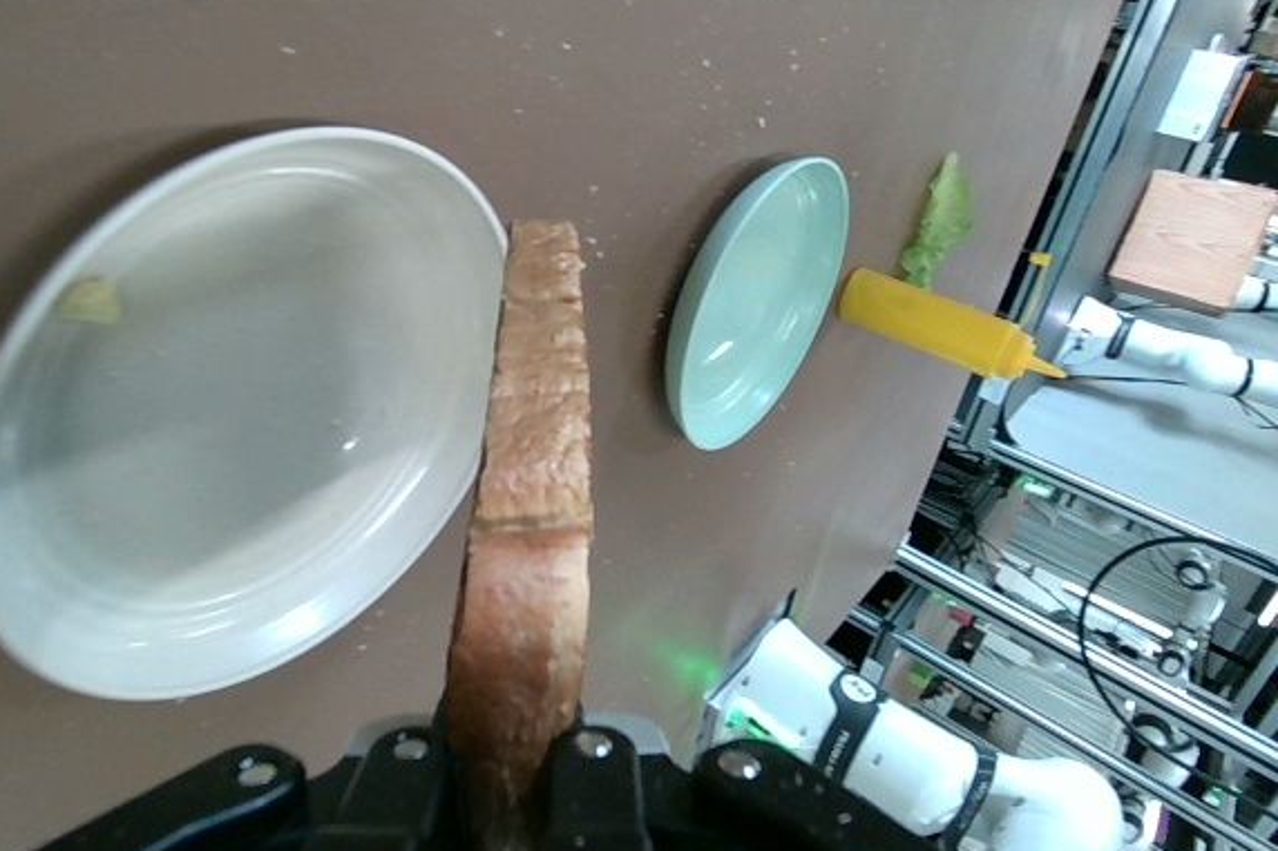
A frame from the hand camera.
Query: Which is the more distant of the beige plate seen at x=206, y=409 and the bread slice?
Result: The beige plate is the farther one.
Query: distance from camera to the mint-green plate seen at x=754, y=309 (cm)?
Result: Maybe 59.8 cm.
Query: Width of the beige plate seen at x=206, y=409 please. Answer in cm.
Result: Best guess: 19.9 cm.
